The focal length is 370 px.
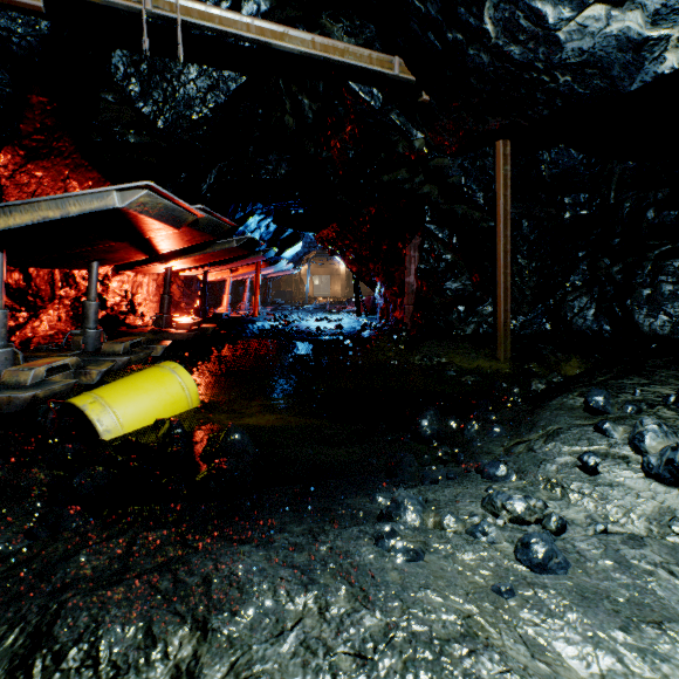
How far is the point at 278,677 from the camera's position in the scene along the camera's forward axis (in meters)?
1.10

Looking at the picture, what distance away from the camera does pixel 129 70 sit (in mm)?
6288

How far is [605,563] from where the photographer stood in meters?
1.67

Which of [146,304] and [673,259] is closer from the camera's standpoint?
[673,259]

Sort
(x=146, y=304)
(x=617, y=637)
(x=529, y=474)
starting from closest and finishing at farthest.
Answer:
(x=617, y=637)
(x=529, y=474)
(x=146, y=304)

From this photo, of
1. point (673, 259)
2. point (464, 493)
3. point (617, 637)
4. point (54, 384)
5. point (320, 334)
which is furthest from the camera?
point (320, 334)

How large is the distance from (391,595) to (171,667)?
759 millimetres

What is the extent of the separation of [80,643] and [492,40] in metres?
5.08

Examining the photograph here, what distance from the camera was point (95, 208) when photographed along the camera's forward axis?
344 cm

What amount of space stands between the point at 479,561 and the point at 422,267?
7.44 m

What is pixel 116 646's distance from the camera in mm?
1211

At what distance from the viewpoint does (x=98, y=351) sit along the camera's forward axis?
5.93 m

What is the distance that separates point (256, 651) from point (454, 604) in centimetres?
71

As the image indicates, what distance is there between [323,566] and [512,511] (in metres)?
1.11

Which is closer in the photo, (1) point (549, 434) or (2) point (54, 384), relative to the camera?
(1) point (549, 434)

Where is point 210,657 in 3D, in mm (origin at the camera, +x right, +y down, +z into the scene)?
(-411, 1006, 1168)

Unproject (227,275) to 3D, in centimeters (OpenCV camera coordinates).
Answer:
(-400, -227, 1320)

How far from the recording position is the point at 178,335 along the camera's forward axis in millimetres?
8265

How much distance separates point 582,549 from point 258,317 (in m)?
12.1

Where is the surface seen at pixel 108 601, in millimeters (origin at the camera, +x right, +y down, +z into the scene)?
(-877, 991, 1384)

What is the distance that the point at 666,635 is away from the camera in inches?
51.5

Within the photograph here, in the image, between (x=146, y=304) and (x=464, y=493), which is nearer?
(x=464, y=493)

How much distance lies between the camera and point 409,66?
16.5ft
